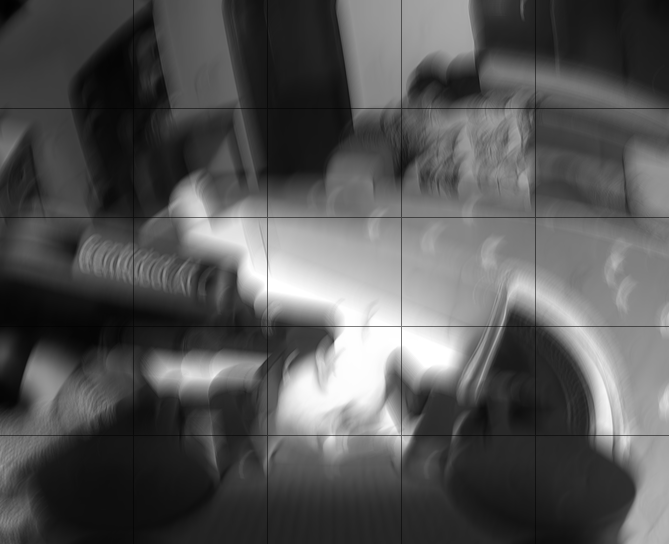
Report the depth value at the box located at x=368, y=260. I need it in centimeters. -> 26.1 centimetres
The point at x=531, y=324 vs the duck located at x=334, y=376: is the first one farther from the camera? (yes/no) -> yes
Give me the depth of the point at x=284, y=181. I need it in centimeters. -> 242.8 centimetres
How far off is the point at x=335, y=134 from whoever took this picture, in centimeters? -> 202.1 centimetres
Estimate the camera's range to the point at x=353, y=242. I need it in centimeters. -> 26.2 centimetres
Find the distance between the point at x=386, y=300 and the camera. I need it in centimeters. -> 27.2 centimetres
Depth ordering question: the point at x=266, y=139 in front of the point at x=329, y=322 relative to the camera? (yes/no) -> no
